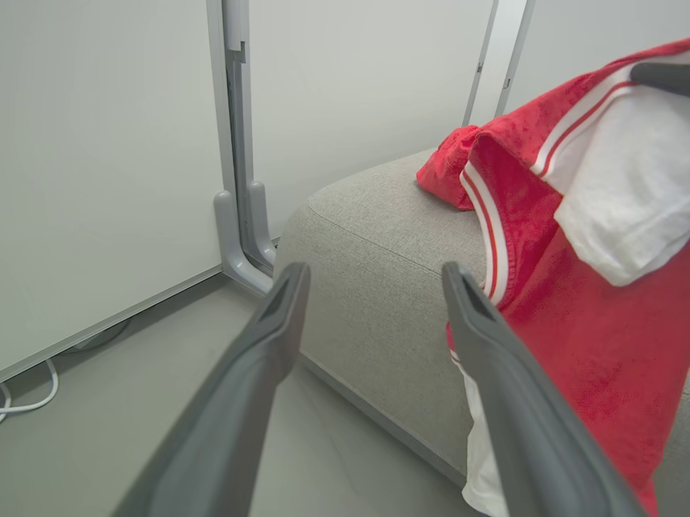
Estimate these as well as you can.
The picture puts the seat @ x=373, y=252 at a depth of 40.7 centimetres.
The distance from the camera to the surface at x=264, y=245 is 84.2 centimetres.
distance from the seat @ x=373, y=252 to the surface at x=264, y=245 is roughly 48.8 centimetres
Measured from the camera, the surface at x=487, y=348 is 6.9 centimetres away.
